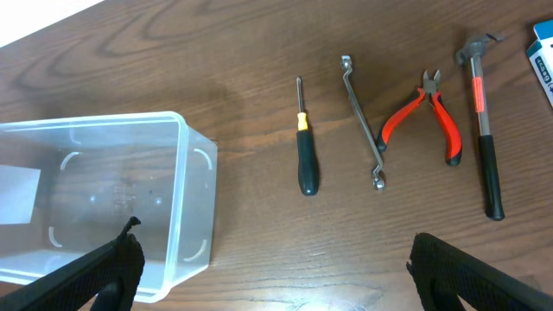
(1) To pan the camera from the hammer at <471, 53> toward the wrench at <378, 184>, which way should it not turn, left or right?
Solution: Right.
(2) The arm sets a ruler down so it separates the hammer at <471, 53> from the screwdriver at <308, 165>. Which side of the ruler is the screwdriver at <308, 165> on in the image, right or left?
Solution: Left.
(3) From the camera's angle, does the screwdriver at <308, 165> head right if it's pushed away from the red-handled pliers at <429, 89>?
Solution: No.
